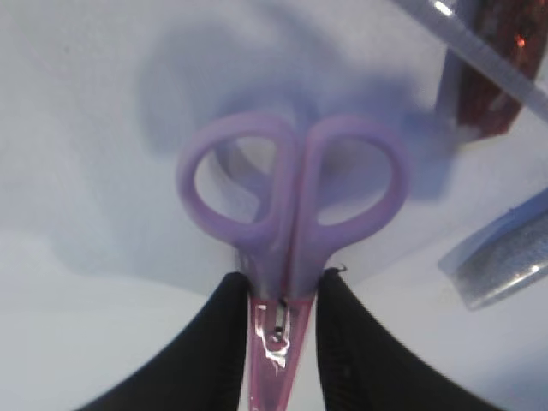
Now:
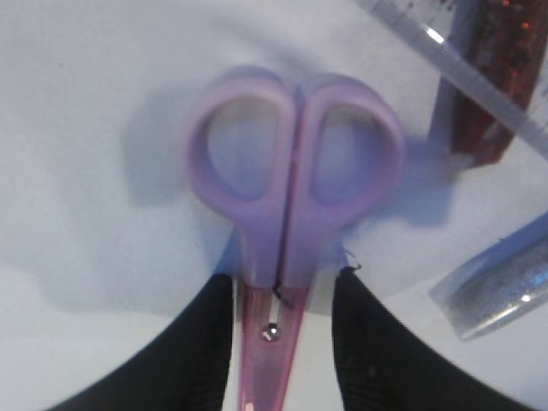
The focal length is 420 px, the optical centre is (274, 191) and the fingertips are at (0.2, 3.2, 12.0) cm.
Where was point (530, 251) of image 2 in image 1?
[540, 221]
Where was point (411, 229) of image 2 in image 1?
[418, 203]
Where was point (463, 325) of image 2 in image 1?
[471, 295]
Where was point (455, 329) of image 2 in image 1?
[463, 298]
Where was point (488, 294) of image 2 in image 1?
[496, 264]
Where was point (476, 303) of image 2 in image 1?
[484, 274]
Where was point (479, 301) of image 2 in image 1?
[486, 272]
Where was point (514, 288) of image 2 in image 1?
[522, 259]
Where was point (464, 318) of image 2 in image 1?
[472, 288]
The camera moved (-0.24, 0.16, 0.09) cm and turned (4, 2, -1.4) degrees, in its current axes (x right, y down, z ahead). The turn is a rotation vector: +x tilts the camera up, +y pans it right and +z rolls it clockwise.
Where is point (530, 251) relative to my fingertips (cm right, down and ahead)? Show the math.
Match in image 1: (540, 221)
Lens distortion: small
With the camera's turn undone = (540, 221) rotated by (-4, -2, 1.4) degrees = (521, 256)
Parallax in x = 521 - 530 = -9 px, too small to triangulate
Depth ≈ 11.7 cm
Right of the camera = (x - centre x) × depth / focal length = (530 - 274) × 11.7 / 420 = 7.1 cm
Down from the camera = (y - centre y) × depth / focal length = (251 - 191) × 11.7 / 420 = 1.7 cm
From the fingertips = (right, down, depth) - fingertips = (7.1, 1.7, 11.7) - (0.2, 3.2, 12.0) = (6.9, -1.5, -0.3) cm
Between the fingers? no
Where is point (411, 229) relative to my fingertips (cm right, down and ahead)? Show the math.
Match in image 1: (418, 203)
Lens distortion: small
With the camera's turn undone = (418, 203) rotated by (-4, -2, 1.4) degrees = (402, 235)
Parallax in x = 402 - 411 = -9 px, too small to triangulate
Depth ≈ 11.5 cm
Right of the camera = (x - centre x) × depth / focal length = (411 - 274) × 11.5 / 420 = 3.8 cm
Down from the camera = (y - centre y) × depth / focal length = (229 - 191) × 11.5 / 420 = 1.0 cm
From the fingertips = (right, down, depth) - fingertips = (3.8, 1.0, 11.5) - (0.2, 3.2, 12.0) = (3.6, -2.2, -0.5) cm
Between the fingers? no
